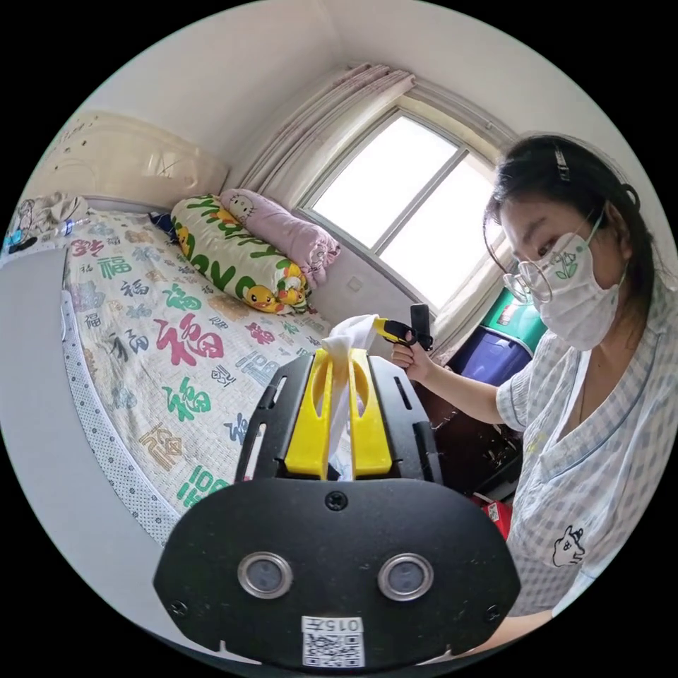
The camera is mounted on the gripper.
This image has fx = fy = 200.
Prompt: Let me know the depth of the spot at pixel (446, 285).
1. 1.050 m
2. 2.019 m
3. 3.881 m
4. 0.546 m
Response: 2

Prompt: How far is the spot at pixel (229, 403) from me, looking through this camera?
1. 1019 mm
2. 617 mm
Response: 2

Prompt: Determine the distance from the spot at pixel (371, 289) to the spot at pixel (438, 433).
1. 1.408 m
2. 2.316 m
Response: 1

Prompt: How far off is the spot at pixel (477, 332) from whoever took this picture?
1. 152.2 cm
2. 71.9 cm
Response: 1

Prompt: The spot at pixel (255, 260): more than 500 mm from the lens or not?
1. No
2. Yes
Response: 2

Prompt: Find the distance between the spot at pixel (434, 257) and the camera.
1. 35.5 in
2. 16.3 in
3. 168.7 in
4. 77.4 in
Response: 4

